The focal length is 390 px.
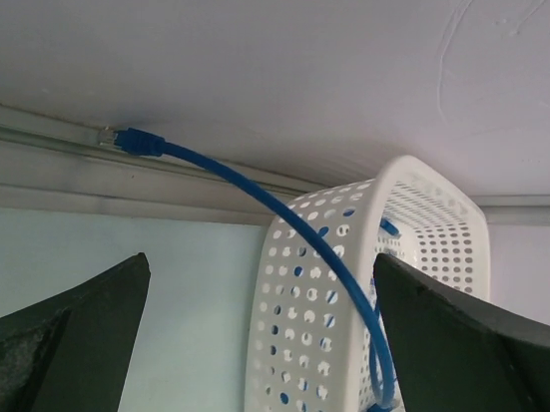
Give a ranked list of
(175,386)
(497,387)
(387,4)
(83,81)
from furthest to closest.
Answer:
(175,386) > (83,81) > (387,4) > (497,387)

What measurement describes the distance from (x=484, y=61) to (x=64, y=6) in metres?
0.12

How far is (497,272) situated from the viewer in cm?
44.6

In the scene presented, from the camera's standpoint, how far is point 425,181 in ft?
0.82

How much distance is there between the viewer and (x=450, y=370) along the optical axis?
0.293 ft

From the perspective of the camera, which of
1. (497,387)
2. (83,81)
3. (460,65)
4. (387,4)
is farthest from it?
(83,81)

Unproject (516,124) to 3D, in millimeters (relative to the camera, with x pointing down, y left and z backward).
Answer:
(-37, -110, -181)

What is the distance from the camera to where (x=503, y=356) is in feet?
0.23

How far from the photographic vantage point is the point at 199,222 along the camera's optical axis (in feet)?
0.68

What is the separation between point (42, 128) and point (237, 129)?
0.314 feet

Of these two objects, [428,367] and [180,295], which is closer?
[428,367]

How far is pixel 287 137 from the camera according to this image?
22.2cm

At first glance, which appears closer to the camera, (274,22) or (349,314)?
(274,22)

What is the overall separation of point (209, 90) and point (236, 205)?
0.486 feet

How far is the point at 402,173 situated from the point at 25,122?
0.628 feet

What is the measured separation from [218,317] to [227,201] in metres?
0.10

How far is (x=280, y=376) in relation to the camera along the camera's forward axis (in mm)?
201

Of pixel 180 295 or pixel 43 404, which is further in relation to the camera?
pixel 180 295

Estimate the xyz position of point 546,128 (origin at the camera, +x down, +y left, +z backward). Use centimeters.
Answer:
(-3.6, -12.6, -18.4)

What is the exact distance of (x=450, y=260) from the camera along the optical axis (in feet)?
1.45

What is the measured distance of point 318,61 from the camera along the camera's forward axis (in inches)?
4.98

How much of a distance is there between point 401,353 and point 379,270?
1.29 inches

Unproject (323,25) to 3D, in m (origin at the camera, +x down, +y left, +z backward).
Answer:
(-0.048, -0.013, -0.105)
